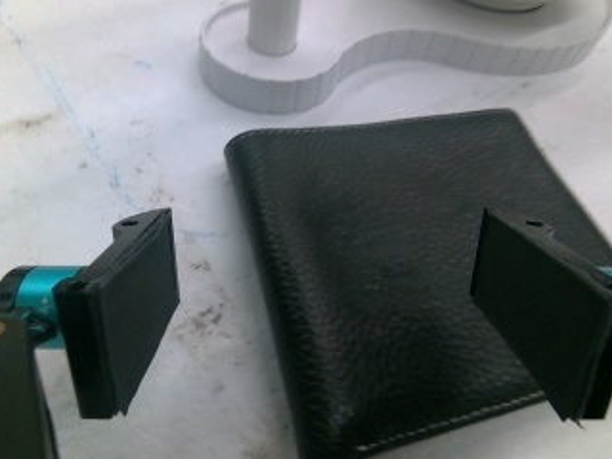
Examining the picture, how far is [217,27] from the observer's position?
0.168m

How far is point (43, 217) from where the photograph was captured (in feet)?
0.406

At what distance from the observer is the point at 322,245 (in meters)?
0.119

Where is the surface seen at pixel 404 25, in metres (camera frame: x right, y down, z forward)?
(0.045, -0.093, 0.190)

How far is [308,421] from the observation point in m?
0.096

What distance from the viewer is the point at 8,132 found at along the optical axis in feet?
0.456

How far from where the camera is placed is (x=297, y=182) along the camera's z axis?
0.427 ft

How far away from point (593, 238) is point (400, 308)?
72mm

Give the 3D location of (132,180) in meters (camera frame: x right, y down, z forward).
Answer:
(-0.058, -0.016, 0.136)

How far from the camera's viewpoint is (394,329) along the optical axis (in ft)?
0.359

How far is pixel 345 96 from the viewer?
17.7 centimetres

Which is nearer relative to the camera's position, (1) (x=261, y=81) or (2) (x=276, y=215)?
(2) (x=276, y=215)

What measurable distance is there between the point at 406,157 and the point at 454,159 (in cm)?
1.8

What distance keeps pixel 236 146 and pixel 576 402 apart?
11.0cm

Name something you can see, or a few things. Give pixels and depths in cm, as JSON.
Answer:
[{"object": "black leather wallet", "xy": [400, 259], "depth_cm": 12.1}]
